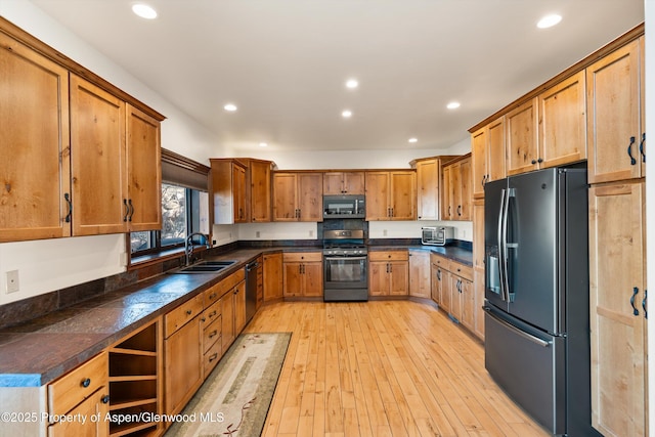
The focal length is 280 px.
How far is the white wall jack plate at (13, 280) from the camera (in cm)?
153.6
